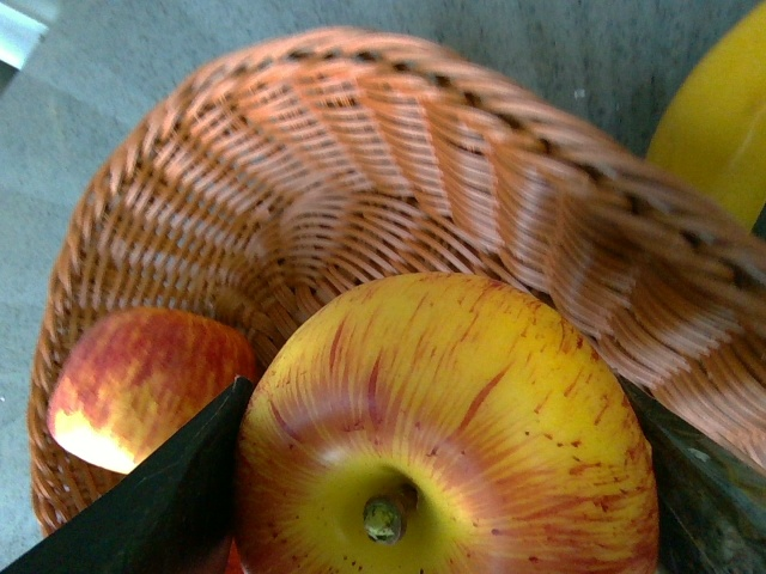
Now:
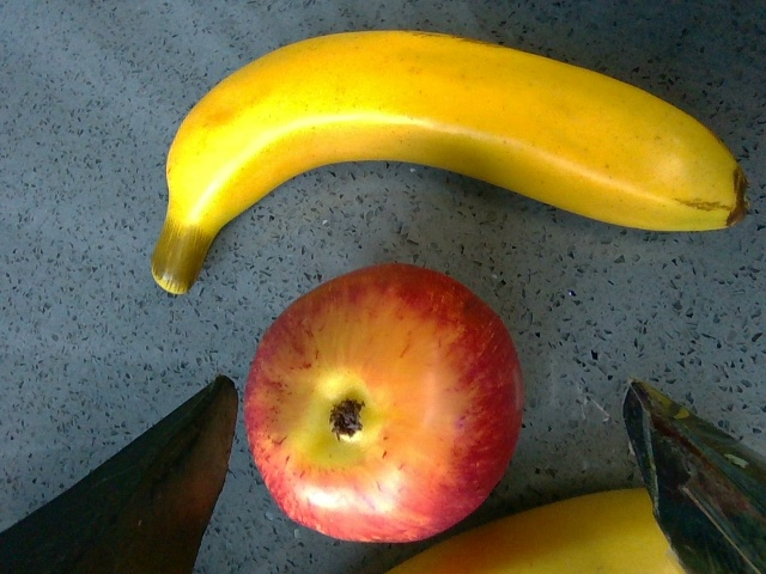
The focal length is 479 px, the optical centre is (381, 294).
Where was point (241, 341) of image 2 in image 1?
out of view
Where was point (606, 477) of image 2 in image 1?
out of view
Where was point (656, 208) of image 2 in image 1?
out of view
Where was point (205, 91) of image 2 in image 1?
out of view
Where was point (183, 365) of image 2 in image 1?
out of view
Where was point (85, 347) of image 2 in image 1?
out of view
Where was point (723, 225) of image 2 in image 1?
out of view
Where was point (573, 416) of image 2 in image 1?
out of view
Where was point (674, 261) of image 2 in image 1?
out of view
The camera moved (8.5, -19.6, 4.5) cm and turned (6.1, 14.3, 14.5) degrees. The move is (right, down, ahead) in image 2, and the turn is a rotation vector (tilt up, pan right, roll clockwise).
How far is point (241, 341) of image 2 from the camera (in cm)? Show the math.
In image 1: out of view, so can't triangulate
Estimated depth ≈ 18.2 cm
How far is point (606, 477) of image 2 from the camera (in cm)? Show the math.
In image 1: out of view, so can't triangulate
Estimated depth ≈ 14.2 cm
